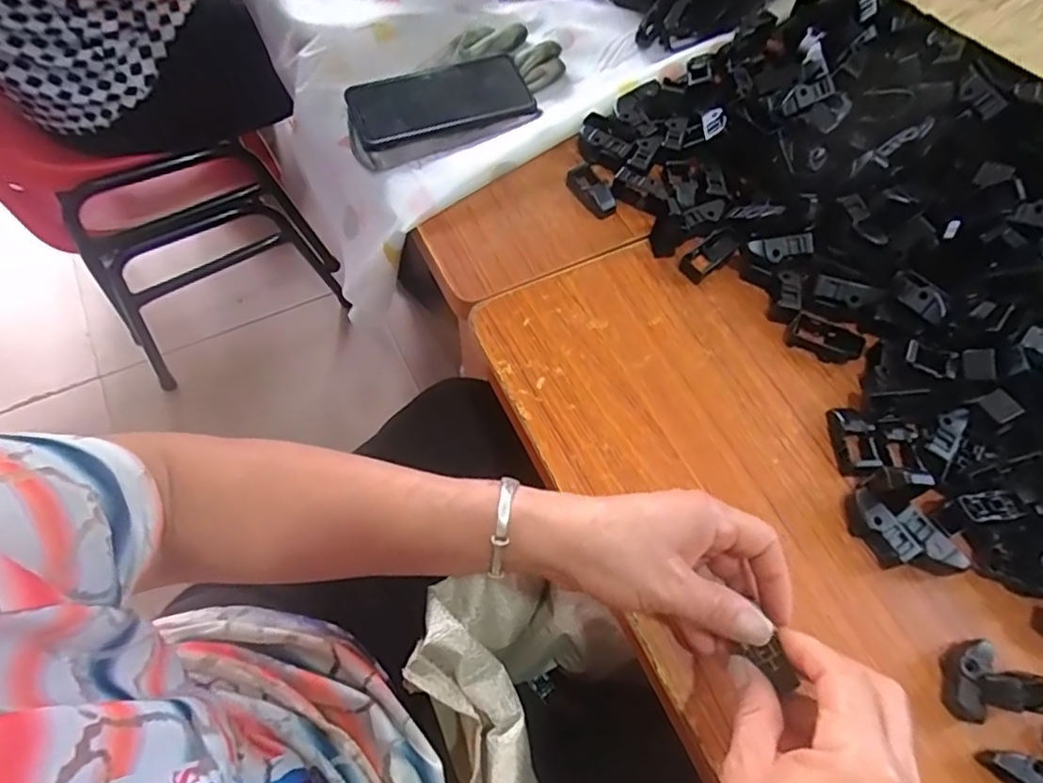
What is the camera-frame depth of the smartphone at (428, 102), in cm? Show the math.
Edges: (350, 121), (524, 81)
Actual size across the view ≈ 16.3 cm
Size in pixels = √((524 − 350)² + (121 − 81)²) = 179 px
Focal length ≈ 610 px
Distance from the camera = focal length × actual size ÷ size in pixels = 610 × 16.3 ÷ 179 = 55.5 cm
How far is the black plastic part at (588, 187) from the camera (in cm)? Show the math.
Edges: (571, 169), (614, 213)
Actual size across the view ≈ 5.2 cm
Size in pixels = √((614 − 571)² + (213 − 169)²) = 62 px
Distance from the camera = focal length × actual size ÷ size in pixels = 610 × 5.2 ÷ 62 = 51.2 cm
